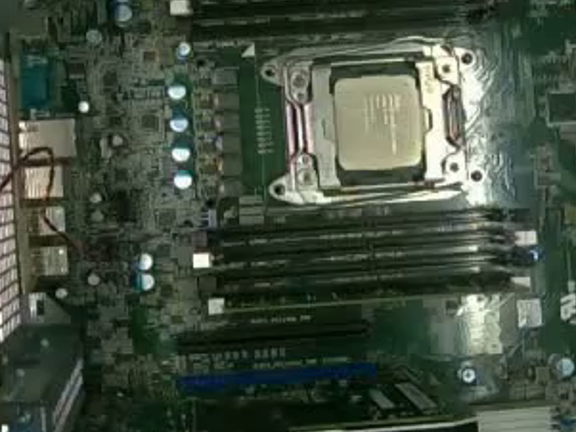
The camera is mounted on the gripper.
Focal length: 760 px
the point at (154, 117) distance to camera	34.9 centimetres
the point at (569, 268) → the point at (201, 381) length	18.2 centimetres
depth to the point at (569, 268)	38.2 centimetres
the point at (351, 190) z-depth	36.1 centimetres
